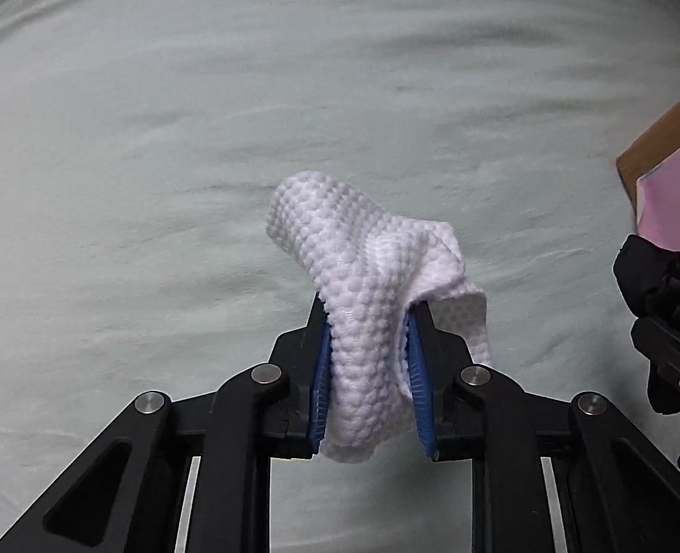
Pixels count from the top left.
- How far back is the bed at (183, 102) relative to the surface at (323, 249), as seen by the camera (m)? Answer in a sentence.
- The distance from the camera to the bed at (183, 102) exceeds that to the surface at (323, 249) by 0.092 m.
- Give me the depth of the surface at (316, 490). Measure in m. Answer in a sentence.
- From where the picture was taken, the surface at (316, 490) is about 0.161 m away.
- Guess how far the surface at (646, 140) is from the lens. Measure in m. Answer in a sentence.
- The surface at (646, 140) sits 0.180 m from the camera.
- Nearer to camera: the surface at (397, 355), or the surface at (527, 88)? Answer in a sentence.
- When the surface at (397, 355) and the surface at (527, 88) are compared by distance to the camera, the closer is the surface at (397, 355).
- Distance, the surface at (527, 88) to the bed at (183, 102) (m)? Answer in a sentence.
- The surface at (527, 88) and the bed at (183, 102) sit about 0.230 m from each other.
